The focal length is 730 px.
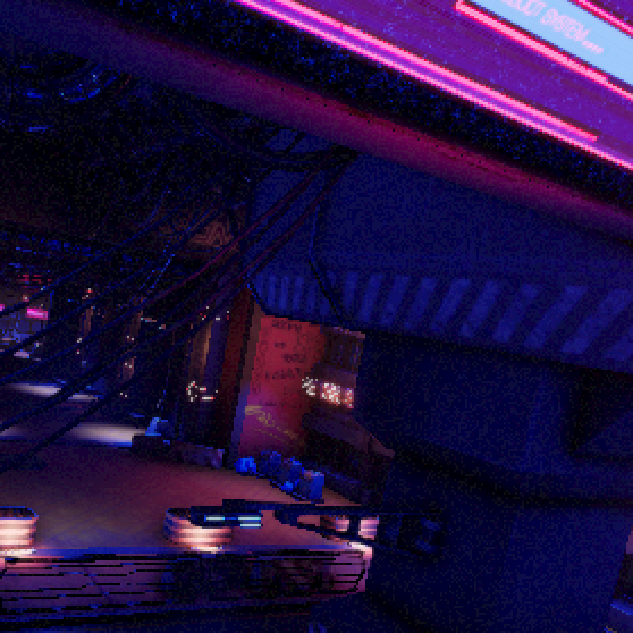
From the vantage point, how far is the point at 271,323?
1327 inches

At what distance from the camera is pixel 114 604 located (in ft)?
52.1

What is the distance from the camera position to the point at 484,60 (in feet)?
12.2

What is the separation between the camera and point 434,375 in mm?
8357

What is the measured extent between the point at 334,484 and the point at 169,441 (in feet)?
29.4

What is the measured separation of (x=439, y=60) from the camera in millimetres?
3643

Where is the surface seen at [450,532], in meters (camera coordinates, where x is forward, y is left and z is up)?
(8.26, -1.49, -2.51)

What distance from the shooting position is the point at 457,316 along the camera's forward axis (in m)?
7.68

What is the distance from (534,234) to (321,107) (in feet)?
11.4

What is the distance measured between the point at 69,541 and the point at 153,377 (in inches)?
851

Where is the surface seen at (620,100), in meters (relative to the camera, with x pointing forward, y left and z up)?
(4.22, -1.56, 1.08)

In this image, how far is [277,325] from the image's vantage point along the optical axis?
111 ft

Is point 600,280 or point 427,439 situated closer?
point 600,280

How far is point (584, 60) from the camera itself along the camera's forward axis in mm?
3926

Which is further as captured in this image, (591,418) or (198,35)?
(591,418)

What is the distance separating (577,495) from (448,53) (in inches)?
232

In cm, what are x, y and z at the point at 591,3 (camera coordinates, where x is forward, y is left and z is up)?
(368, -120, 137)

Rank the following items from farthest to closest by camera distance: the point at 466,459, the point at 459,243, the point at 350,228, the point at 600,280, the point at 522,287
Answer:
the point at 350,228, the point at 466,459, the point at 459,243, the point at 522,287, the point at 600,280

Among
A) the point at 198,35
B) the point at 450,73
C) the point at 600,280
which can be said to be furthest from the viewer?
the point at 600,280

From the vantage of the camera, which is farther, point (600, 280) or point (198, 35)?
point (600, 280)

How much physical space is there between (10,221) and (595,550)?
90.2 ft

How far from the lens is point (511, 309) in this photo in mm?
7004

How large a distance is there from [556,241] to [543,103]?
2.45 metres
